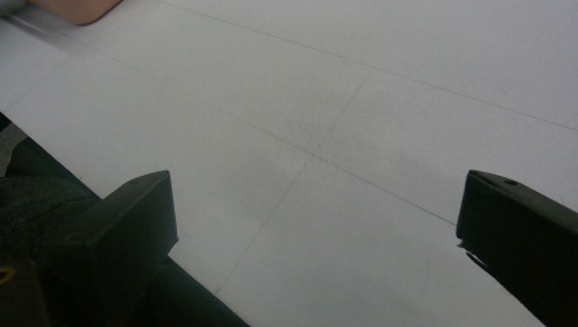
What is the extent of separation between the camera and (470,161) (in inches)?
7.34

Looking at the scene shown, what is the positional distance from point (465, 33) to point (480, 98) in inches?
2.64

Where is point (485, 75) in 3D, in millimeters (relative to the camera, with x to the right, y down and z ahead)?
(145, -65, 214)

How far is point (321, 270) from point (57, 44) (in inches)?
15.31

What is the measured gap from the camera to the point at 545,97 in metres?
0.197

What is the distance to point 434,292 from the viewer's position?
157mm

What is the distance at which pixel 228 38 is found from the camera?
0.290 metres

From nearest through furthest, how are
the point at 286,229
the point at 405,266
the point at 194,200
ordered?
the point at 405,266
the point at 286,229
the point at 194,200

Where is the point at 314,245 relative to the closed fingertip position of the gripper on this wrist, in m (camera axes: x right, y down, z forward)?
(0.007, 0.042, 0.069)

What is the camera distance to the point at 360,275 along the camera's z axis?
0.168 meters

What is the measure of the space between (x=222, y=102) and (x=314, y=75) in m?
0.080

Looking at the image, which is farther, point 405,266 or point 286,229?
point 286,229

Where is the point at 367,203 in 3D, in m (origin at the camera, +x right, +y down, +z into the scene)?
(0.050, 0.025, 0.187)

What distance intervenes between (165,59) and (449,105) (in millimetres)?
258

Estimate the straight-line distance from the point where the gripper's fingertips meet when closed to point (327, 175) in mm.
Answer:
91

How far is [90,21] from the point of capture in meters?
0.345

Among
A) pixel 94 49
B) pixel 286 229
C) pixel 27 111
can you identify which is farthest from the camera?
pixel 94 49

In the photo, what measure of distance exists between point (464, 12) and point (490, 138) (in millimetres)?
124

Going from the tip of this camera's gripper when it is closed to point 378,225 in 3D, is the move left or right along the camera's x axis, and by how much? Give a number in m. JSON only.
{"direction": "right", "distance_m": 0.046}

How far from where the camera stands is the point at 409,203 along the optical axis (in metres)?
0.182

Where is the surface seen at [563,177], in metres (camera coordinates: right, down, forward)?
(0.160, 0.008, 0.171)

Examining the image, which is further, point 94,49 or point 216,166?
point 94,49

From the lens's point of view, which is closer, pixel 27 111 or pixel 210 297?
pixel 210 297

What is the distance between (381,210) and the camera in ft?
0.602

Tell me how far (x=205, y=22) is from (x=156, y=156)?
0.160 metres

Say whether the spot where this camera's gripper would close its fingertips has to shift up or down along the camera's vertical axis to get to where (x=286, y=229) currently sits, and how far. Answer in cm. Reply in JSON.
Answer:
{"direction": "down", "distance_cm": 3.4}

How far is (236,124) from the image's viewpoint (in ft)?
0.780
